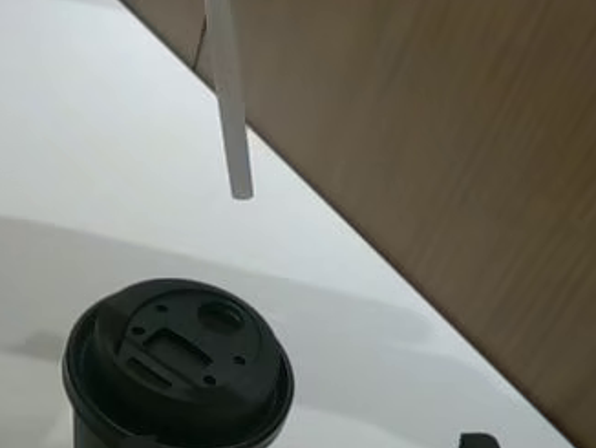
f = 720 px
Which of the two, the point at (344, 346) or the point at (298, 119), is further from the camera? The point at (298, 119)
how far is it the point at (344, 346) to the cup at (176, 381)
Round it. 23 centimetres
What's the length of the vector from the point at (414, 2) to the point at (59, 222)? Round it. 28 centimetres
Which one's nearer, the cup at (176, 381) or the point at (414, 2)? The cup at (176, 381)
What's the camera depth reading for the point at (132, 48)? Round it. 70 centimetres
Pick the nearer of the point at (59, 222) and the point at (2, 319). The point at (2, 319)
